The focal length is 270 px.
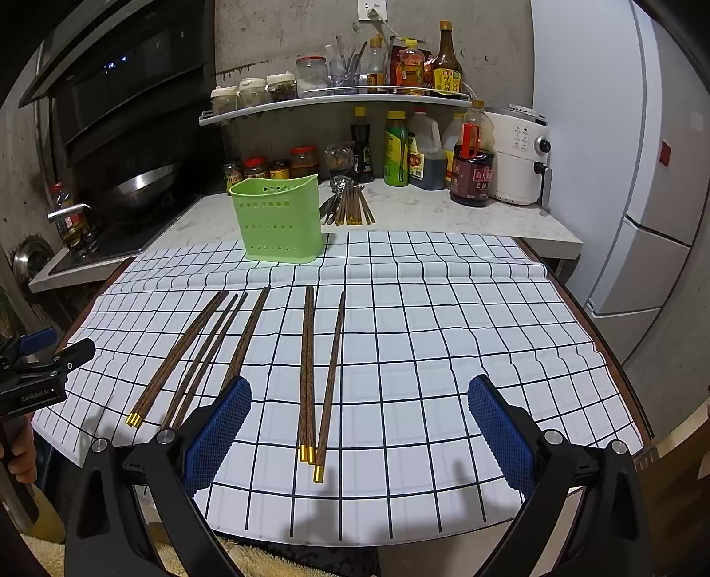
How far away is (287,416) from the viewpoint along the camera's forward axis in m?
0.24

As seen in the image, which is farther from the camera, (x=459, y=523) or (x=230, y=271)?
(x=230, y=271)

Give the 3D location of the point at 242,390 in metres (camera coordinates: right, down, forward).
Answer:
(-0.048, 0.036, 0.102)

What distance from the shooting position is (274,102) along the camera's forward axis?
22.37 inches

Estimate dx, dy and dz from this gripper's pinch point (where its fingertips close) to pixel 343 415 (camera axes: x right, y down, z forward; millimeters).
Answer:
(-15, 71, 117)

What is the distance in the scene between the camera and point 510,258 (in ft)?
1.50

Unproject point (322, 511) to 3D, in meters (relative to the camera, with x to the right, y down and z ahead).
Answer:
(-0.029, 0.170, 0.174)

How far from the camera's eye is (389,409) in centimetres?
24.9

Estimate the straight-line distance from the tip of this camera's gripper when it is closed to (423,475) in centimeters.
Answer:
14.0

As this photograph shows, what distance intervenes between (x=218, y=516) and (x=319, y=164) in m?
0.92

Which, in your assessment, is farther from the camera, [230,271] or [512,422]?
[230,271]

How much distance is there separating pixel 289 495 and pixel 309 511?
23mm

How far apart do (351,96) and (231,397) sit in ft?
2.46

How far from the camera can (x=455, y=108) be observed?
0.64 meters

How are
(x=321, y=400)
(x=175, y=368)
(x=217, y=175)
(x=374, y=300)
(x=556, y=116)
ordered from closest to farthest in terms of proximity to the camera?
(x=321, y=400) → (x=175, y=368) → (x=374, y=300) → (x=556, y=116) → (x=217, y=175)

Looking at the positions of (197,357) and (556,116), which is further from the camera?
(556,116)

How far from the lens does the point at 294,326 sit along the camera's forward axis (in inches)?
13.27

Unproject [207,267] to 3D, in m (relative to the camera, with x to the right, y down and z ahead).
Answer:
(-0.282, -0.067, 0.454)

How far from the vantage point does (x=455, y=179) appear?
651mm

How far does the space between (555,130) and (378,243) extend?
714 mm

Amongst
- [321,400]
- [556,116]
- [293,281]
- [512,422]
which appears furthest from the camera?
[556,116]

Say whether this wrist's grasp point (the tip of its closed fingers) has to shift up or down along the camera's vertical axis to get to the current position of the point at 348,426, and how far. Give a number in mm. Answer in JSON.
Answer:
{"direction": "down", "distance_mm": 78}

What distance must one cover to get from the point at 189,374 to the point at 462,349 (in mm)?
323

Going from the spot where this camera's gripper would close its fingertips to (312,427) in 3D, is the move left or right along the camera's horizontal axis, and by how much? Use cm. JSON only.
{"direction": "left", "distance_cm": 4.4}

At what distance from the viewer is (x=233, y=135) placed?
28.48 inches

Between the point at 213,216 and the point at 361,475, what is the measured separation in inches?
29.46

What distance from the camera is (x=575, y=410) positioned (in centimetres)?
21.9
